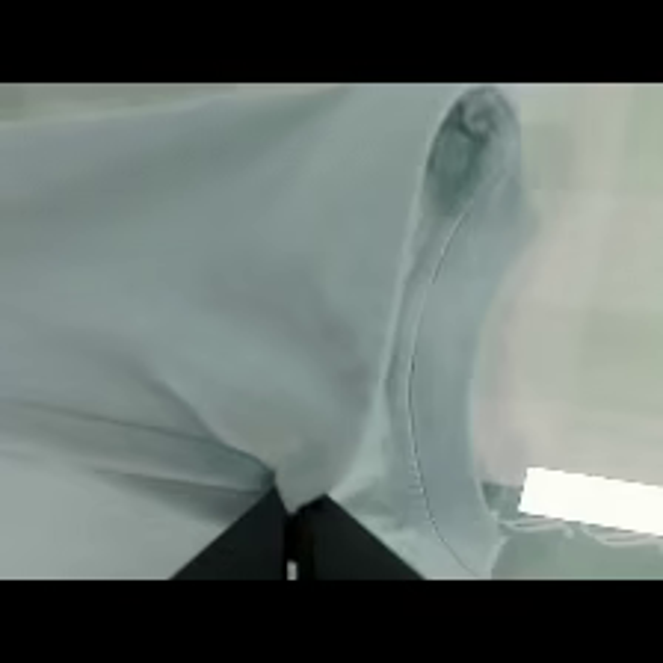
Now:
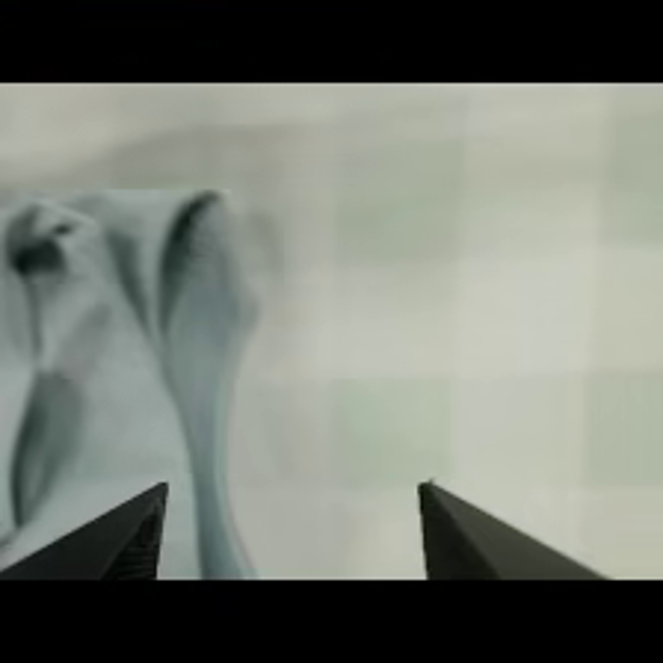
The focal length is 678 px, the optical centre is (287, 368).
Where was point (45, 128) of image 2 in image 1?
out of view
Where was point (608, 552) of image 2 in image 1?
out of view
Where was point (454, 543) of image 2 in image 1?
on the gripper
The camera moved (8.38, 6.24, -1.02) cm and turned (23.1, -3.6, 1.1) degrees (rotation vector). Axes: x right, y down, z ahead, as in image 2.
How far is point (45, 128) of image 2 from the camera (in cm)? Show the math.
Same point in image 1: out of view, so can't triangulate
Depth: about 27.1 cm
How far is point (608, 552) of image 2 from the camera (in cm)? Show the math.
Same point in image 1: out of view, so can't triangulate
Depth: about 23.0 cm
